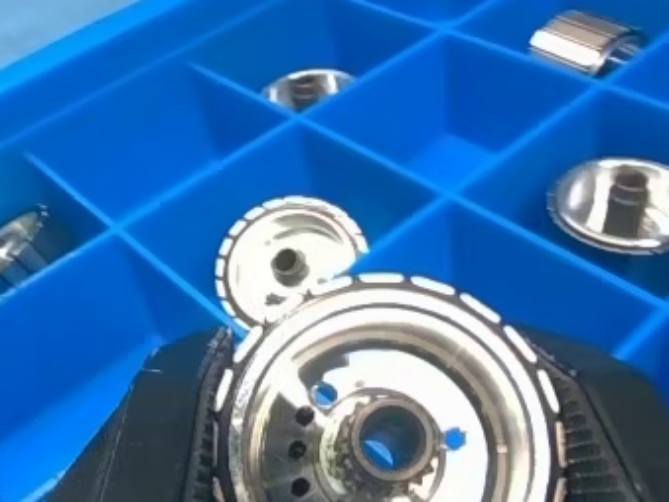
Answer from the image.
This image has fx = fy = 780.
> What distance is the spot at pixel (129, 141) from the camera at in millimeters? Just the number.
216
> What distance is the spot at pixel (506, 107) from the camera at in millimeters? Just the number.
216
> What distance is the spot at pixel (395, 344) from the camera at in millimeters? Just the number.
84
> What distance is the spot at pixel (373, 149) from the camera at in millimeters? Just the number.
219
